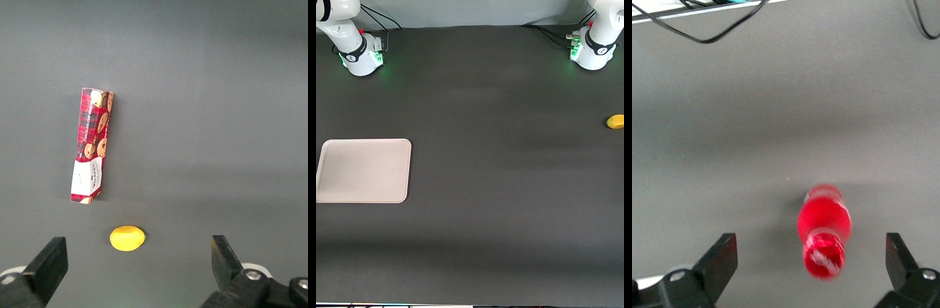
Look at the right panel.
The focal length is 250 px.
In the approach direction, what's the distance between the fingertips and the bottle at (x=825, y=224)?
4.8 centimeters

